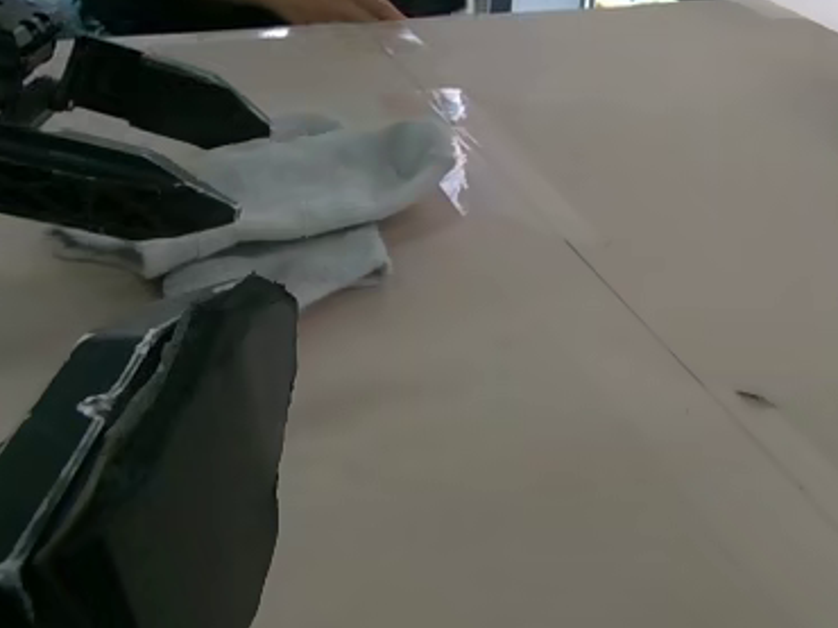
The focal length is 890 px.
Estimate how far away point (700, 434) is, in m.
0.299
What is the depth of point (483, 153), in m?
0.482
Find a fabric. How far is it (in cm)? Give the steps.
Position in the image: (313, 189)
Edges: (141, 275), (452, 149)
Size in pixels = sqrt((452 - 141)^2 + (275 - 149)^2) = 336 px
True size: about 15.4 cm
Depth = focal length * true size / size in pixels = 890 * 15.4 / 336 = 40.8 cm
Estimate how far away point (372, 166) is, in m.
0.440
